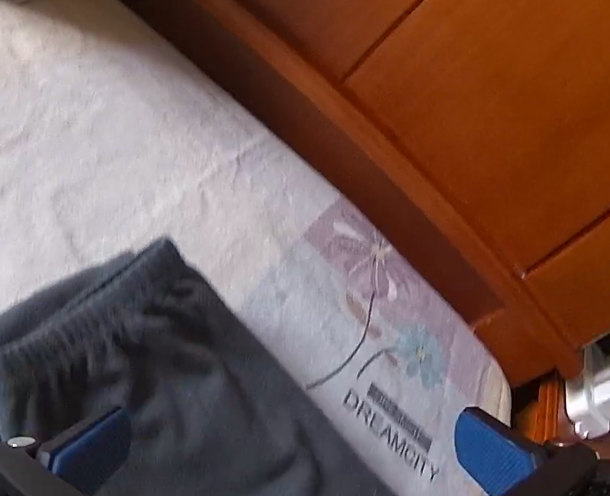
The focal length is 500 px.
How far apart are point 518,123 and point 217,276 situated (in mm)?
295

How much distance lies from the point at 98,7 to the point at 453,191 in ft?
1.28

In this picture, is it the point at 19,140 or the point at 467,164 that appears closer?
the point at 19,140

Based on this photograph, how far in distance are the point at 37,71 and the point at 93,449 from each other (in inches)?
13.17

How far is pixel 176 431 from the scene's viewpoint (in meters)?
0.23

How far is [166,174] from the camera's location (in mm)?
360

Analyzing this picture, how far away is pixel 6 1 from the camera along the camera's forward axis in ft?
1.16

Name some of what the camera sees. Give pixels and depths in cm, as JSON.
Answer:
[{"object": "bed sheet", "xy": [45, 161], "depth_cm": 30.0}, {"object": "dark grey garment", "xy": [180, 377], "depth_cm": 24.6}, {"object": "wooden headboard", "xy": [537, 60], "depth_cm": 38.9}]

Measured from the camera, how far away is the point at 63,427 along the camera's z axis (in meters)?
0.20

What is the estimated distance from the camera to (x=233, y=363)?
272mm

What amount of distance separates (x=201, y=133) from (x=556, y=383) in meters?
0.46

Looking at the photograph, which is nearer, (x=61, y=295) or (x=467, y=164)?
(x=61, y=295)

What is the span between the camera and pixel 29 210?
10.81 inches

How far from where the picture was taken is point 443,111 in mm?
433

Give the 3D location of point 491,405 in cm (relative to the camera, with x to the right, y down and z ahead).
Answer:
(18.7, 15.3, 45.9)

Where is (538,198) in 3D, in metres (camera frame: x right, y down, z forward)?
(0.219, -0.050, 0.435)

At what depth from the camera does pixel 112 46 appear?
0.41 m

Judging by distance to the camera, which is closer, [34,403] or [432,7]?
[34,403]
